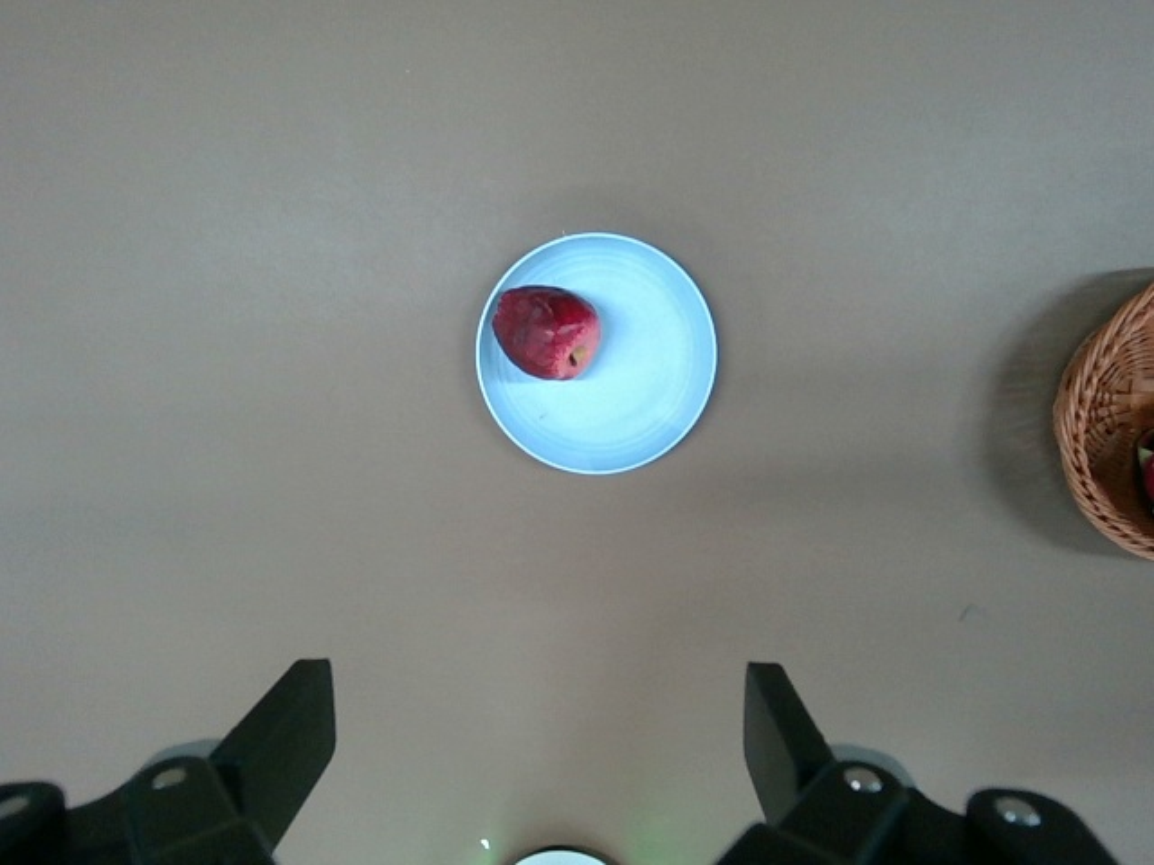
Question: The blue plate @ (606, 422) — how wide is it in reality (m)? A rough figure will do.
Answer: 0.20 metres.

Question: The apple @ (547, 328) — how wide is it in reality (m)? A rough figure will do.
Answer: 0.08 metres.

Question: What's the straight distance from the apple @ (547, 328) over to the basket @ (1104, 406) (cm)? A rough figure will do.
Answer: 47 centimetres.

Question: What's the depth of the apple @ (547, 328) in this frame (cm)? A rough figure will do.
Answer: 52 centimetres.

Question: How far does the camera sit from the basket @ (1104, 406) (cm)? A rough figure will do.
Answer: 58 centimetres.

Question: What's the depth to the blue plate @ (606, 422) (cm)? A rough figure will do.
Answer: 60 centimetres.

